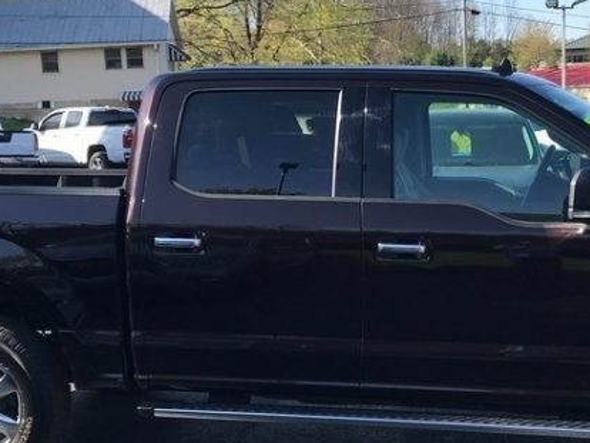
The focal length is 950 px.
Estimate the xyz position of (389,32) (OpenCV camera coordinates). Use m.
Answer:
(5.49, -10.92, 54.80)

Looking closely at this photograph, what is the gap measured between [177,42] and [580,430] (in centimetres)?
4640

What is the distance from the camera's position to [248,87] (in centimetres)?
462

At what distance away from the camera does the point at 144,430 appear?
555cm

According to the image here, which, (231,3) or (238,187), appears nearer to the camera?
(238,187)

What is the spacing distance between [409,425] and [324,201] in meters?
1.08

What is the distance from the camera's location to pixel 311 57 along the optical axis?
50.7 m

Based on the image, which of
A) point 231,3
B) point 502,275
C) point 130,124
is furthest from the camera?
point 231,3

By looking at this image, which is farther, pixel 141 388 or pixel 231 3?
pixel 231 3

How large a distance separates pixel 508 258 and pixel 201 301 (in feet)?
4.68

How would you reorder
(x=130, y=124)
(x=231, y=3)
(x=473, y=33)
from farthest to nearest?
(x=473, y=33) → (x=231, y=3) → (x=130, y=124)

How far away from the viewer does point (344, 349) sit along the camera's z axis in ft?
14.3

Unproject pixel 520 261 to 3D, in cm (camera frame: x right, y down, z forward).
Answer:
(99, 17, 411)

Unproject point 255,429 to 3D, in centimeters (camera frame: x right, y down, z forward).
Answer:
(-22, 120, 549)

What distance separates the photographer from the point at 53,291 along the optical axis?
181 inches

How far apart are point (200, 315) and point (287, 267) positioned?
485mm

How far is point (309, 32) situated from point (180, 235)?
1836 inches

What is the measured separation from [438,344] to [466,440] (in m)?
1.19

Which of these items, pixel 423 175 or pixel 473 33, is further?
pixel 473 33

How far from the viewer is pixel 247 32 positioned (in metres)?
53.4

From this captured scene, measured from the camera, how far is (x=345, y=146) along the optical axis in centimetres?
441

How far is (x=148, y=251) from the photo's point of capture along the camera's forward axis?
4482 millimetres

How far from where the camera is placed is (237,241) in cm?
439
